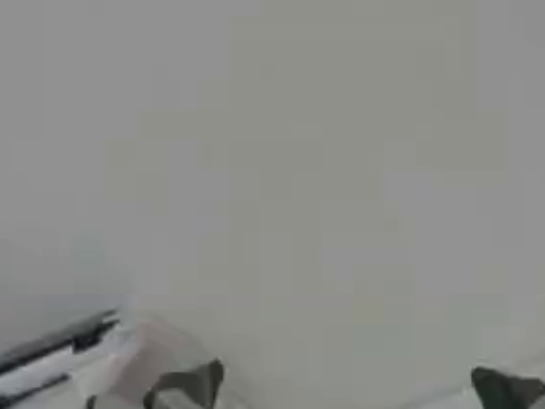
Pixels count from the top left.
### What's the as-the-crow-flies distance from point (369, 249) to point (78, 258), in cm? Tell me briefly.
Around 34.3 centimetres, point to point.

### In terms of distance to the camera, which is greater: point (398, 115) or point (78, 258)? Tell me briefly.
Point (78, 258) sits farther back.

### Determine whether point (369, 249) is positioned at a distance of less than 53 centimetres from the camera.
no

